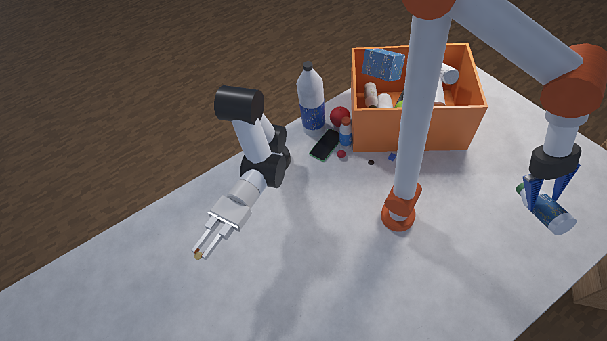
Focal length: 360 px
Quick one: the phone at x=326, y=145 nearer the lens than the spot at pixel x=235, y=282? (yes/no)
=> no
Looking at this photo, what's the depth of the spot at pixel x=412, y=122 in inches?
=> about 29.3 inches
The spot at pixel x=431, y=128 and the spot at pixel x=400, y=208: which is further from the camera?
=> the spot at pixel x=431, y=128
